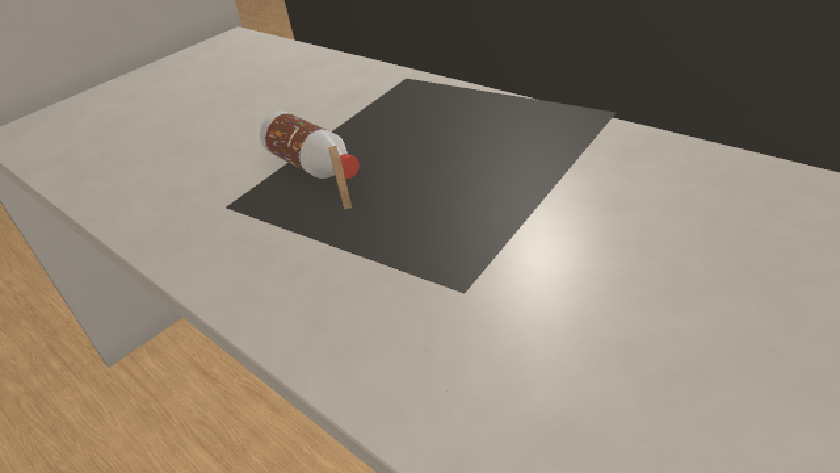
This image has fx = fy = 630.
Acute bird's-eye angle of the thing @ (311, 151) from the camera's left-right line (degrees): 46
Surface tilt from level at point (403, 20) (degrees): 90
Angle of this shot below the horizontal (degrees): 37
